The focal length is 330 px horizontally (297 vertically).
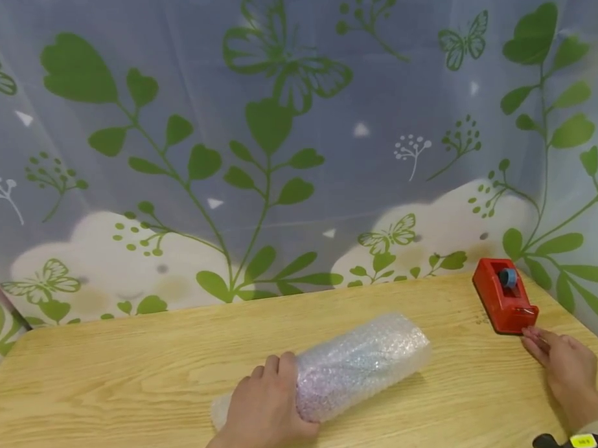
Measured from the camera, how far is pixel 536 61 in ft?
1.548

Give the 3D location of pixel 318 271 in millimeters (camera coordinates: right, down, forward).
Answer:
(39, 102, 632)

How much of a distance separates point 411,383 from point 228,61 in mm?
556

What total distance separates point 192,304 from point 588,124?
740 millimetres

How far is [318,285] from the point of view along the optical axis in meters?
0.657

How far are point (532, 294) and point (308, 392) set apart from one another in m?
0.505

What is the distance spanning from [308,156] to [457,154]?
9.18 inches

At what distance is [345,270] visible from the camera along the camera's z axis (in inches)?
25.34

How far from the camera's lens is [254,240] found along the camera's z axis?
1.888 ft

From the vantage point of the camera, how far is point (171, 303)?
640 mm

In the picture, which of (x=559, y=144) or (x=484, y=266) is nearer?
(x=559, y=144)

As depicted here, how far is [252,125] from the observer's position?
456mm

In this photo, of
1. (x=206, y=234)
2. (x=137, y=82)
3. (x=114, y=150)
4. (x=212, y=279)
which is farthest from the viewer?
(x=212, y=279)

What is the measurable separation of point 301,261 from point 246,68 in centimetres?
36.2

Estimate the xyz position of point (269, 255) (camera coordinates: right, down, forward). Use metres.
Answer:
(-0.053, 0.064, 0.595)

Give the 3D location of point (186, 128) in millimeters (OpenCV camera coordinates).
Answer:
(-154, -146, 455)

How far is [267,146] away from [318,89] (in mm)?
112

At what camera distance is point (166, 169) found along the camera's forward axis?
0.484 m

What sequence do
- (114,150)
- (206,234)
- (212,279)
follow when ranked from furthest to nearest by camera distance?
1. (212,279)
2. (206,234)
3. (114,150)

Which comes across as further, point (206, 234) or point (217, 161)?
point (206, 234)

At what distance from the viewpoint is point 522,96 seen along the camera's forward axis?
0.497m

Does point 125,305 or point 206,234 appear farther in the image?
point 125,305

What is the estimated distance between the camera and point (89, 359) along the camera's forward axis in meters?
0.557
